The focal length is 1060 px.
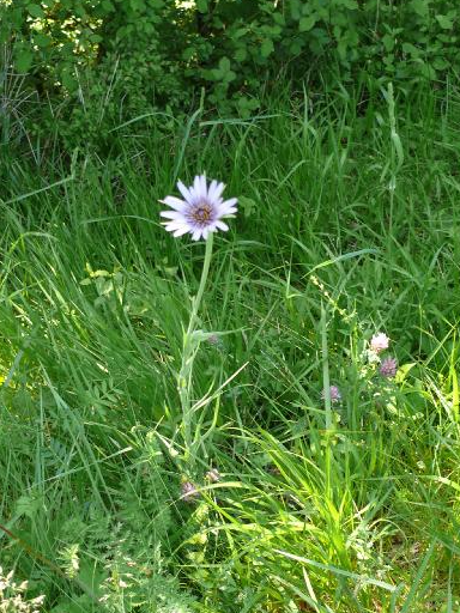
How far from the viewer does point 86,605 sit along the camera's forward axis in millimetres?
1943

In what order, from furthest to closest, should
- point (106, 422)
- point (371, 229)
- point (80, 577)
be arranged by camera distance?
point (371, 229), point (106, 422), point (80, 577)

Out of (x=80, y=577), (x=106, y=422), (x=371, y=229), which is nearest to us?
(x=80, y=577)

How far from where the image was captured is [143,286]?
2.73m

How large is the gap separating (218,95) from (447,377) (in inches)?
60.9

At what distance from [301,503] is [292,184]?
1379 mm

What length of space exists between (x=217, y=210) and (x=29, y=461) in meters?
0.69

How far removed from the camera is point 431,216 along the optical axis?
304 cm

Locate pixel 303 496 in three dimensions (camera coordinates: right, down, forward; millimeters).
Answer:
(149, 385, 2142)

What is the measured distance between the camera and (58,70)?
3.49 m

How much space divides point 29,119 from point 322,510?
7.10ft

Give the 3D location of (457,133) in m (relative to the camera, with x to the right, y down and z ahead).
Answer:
(0.74, -0.56, 3.48)

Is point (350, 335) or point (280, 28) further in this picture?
point (280, 28)

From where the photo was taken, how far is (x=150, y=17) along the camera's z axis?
11.2 ft

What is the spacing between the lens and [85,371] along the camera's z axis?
2444 millimetres

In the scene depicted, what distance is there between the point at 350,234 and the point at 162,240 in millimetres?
538

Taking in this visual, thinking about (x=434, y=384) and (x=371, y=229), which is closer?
(x=434, y=384)

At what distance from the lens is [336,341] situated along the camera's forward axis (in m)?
2.56

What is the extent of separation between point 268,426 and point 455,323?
1.77ft

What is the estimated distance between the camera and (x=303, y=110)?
3.82 metres

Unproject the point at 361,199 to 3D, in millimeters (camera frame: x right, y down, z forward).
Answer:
(391, -320, 3179)

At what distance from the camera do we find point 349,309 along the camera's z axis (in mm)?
2527

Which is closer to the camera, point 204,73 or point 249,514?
point 249,514
